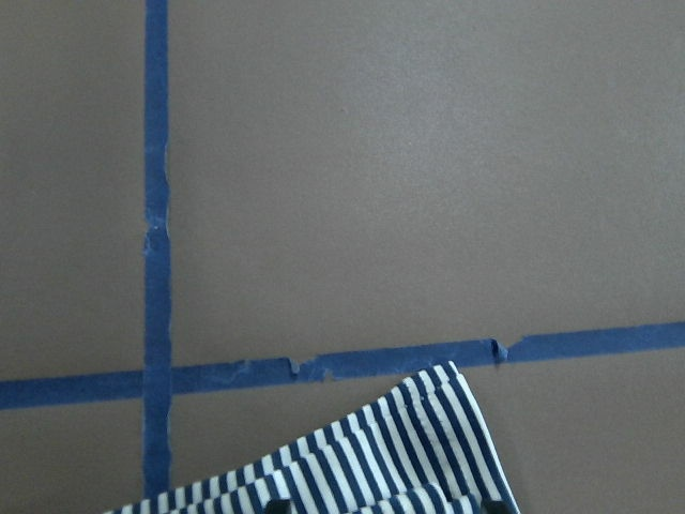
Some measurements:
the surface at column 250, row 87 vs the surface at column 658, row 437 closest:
the surface at column 658, row 437
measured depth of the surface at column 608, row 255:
21 cm
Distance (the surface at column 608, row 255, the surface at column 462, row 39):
12 cm
